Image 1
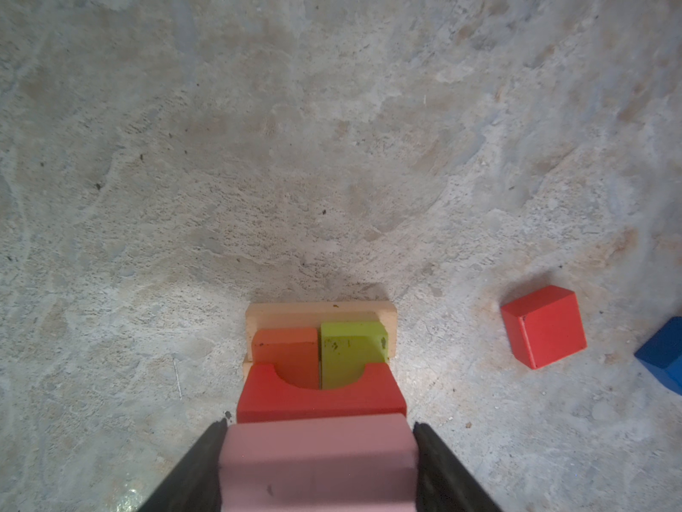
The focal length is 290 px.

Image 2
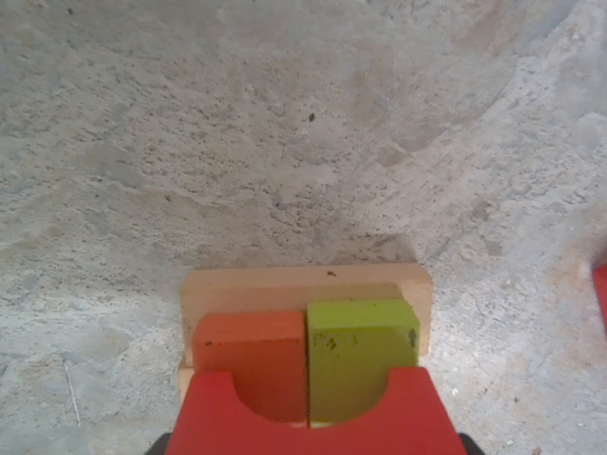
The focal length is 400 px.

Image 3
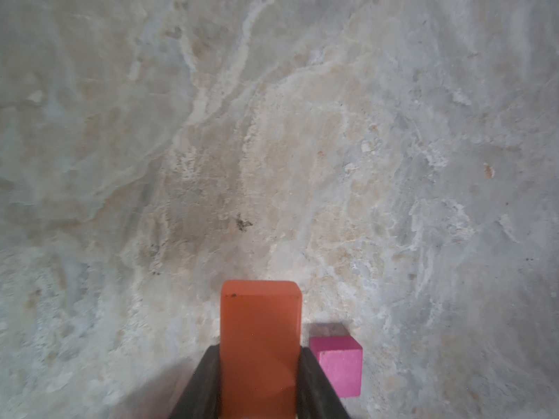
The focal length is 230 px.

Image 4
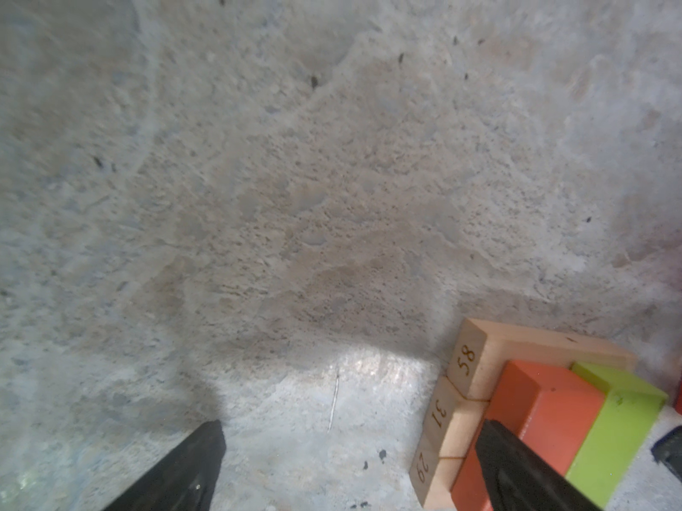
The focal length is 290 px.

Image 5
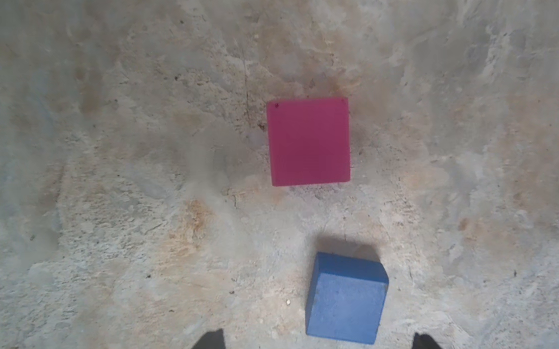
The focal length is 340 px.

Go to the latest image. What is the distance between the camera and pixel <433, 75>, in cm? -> ~12.8 centimeters.
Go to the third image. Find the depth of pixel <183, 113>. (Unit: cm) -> ~13.1 centimeters.
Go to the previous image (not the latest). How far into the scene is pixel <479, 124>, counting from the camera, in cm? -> ~9.0 centimeters.
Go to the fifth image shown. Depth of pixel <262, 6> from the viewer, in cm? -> ~12.8 centimeters.
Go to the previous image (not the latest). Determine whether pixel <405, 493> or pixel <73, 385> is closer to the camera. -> Pixel <73, 385>.
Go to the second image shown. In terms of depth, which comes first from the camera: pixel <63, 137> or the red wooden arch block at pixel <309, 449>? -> The red wooden arch block at pixel <309, 449>.
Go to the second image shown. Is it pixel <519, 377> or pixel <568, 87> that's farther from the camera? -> Pixel <519, 377>.
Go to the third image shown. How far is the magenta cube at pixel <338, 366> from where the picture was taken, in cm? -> ~14.1 centimeters.
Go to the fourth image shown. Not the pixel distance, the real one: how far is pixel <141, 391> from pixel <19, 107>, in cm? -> ~7.6 centimeters.
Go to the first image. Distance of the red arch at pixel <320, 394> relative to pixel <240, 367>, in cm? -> ~6.9 centimeters.
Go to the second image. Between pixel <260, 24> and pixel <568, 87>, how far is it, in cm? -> ~9.5 centimeters.
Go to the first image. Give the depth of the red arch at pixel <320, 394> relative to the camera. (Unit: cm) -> ~10.2 centimeters.
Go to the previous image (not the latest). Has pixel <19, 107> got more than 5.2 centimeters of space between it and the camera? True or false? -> True.
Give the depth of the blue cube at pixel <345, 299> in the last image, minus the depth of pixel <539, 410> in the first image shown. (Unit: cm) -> -3.8 centimeters.
